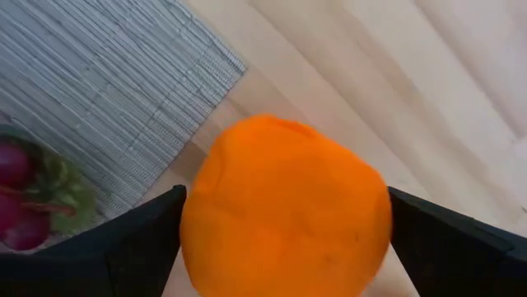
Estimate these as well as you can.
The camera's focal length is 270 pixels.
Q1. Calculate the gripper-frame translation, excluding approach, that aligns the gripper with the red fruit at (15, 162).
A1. Left by 108 mm, up by 15 mm

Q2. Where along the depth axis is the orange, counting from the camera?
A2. 88 mm

